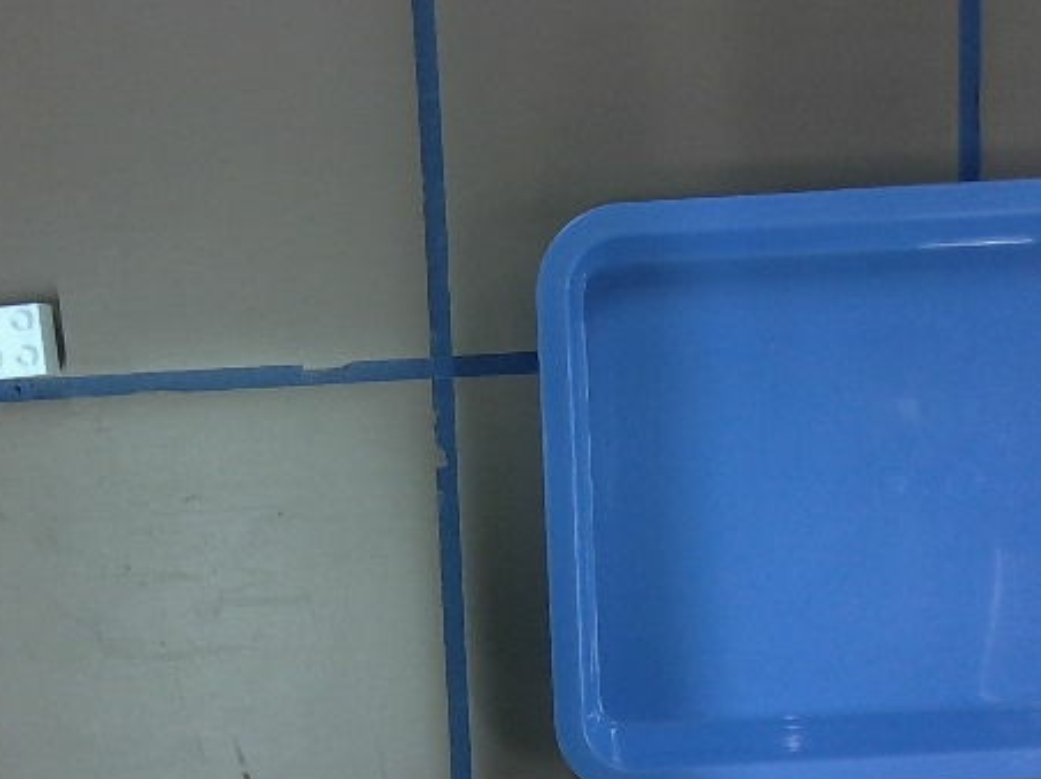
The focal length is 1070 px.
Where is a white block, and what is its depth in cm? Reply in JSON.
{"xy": [12, 336], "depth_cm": 47.1}
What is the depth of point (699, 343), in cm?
48.6
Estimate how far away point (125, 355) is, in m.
0.492
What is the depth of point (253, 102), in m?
0.479
